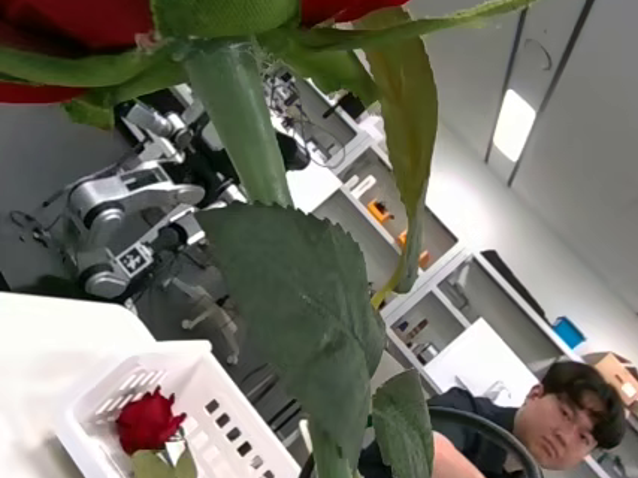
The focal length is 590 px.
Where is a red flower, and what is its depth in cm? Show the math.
Pixel: (153, 420)
Endpoints: (137, 400), (162, 446)
Size in pixels = √((162 − 137)² + (446 − 400)²) = 52 px
Physical size ≈ 6.2 cm
Depth = focal length × physical size / size in pixels = 590 × 6.2 / 52 = 70.3 cm
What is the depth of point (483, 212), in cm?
603.4
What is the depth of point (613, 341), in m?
5.661
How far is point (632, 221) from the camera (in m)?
4.464
